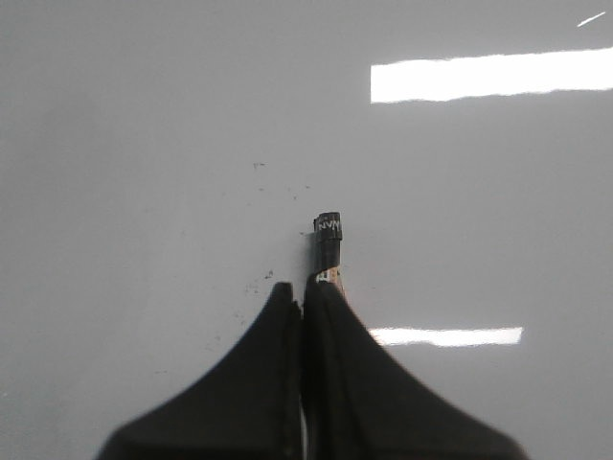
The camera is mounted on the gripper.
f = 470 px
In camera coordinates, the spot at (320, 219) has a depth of 35 cm.
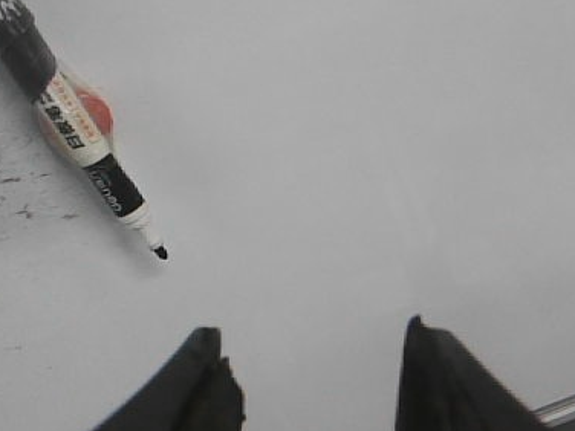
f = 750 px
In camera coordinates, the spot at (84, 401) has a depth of 40 cm.
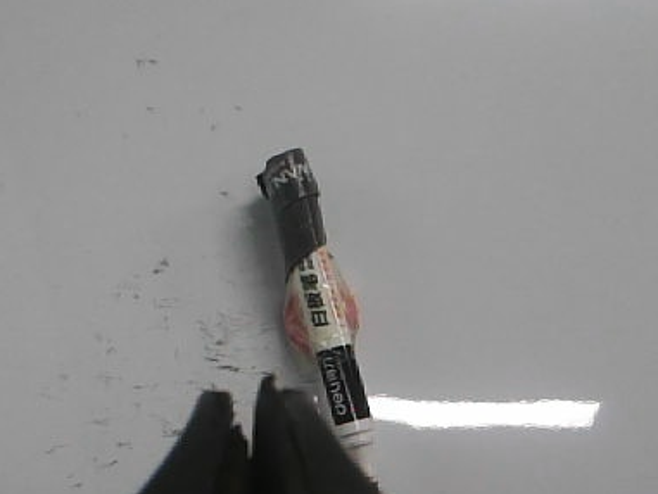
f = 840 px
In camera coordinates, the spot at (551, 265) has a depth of 36 cm.
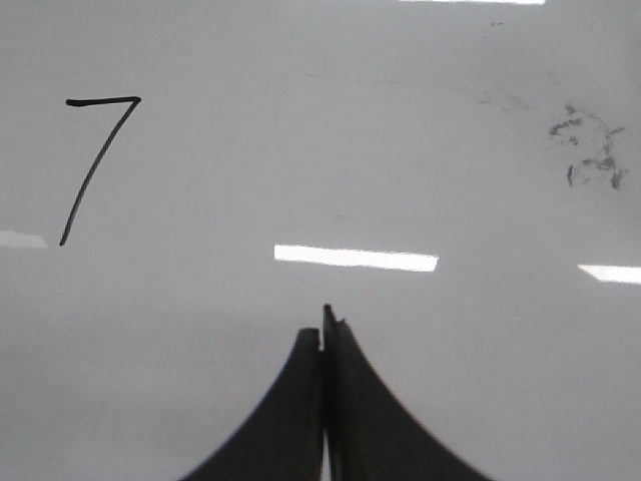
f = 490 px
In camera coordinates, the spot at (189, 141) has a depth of 34 cm.
